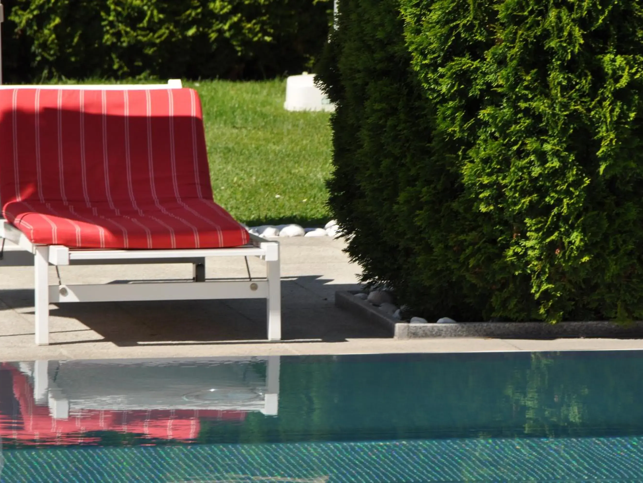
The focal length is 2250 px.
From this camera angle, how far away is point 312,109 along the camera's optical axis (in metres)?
30.6

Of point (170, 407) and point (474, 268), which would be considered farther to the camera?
point (474, 268)

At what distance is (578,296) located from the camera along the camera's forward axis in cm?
1196

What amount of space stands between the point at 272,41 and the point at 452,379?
24.5 m

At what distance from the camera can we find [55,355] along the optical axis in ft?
36.3

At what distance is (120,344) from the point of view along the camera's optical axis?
11671mm

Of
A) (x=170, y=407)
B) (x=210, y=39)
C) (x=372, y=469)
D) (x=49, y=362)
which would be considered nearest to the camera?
(x=372, y=469)

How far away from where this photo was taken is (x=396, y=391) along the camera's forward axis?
9.72m

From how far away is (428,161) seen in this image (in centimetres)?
1156

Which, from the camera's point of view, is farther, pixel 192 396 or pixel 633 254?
pixel 633 254

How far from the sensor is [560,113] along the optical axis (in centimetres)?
1081

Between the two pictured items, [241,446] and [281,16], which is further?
[281,16]

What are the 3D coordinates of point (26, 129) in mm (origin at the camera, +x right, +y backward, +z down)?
(-1782, -13576, -674)

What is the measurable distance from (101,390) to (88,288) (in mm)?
1650

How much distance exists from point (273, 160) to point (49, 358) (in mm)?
14465

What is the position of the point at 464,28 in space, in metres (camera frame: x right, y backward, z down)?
(0.70, -11.02, -1.04)

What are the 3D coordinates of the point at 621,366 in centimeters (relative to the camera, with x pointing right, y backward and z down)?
(143, -1075, 59)

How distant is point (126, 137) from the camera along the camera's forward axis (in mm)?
13881

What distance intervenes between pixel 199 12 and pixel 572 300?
21246 mm

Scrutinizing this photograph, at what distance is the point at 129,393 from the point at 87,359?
4.54 ft

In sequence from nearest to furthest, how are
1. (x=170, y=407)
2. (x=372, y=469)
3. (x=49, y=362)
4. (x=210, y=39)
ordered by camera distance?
(x=372, y=469) < (x=170, y=407) < (x=49, y=362) < (x=210, y=39)

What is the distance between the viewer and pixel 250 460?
779 centimetres

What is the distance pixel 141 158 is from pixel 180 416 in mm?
5179
